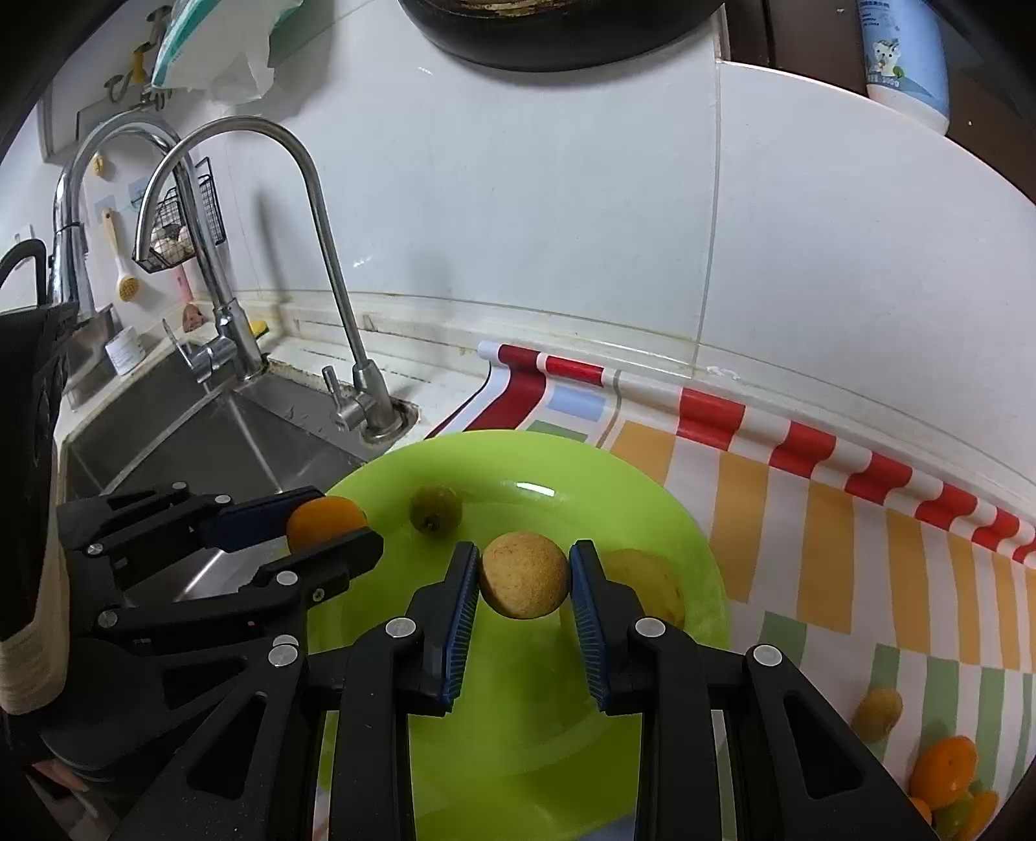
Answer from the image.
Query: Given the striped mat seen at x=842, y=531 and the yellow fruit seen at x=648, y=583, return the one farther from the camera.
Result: the striped mat
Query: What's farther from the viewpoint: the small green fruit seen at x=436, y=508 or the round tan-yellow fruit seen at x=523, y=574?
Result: the small green fruit
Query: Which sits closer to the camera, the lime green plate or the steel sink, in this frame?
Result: the lime green plate
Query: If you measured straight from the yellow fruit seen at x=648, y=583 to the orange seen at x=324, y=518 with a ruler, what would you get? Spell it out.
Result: one hundred twenty-six millimetres
